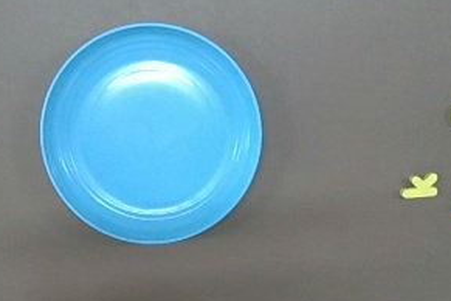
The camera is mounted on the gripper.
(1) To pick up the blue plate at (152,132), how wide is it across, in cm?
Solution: 19.7 cm
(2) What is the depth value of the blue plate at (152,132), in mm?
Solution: 552 mm
